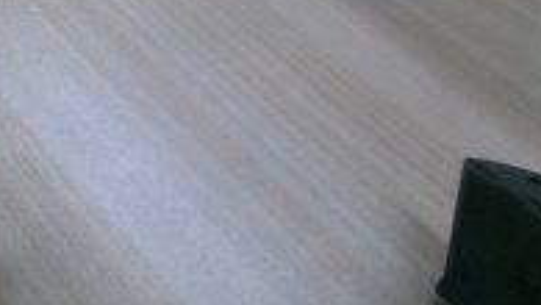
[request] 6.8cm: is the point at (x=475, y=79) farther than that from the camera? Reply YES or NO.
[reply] YES
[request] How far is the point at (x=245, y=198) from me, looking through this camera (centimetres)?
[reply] ~11.1cm
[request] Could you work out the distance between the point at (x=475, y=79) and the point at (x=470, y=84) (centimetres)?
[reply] ~0.2cm
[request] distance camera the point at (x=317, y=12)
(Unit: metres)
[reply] ~0.136m
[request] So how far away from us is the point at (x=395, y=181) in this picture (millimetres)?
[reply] ~117mm
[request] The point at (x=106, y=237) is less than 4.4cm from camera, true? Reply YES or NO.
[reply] NO
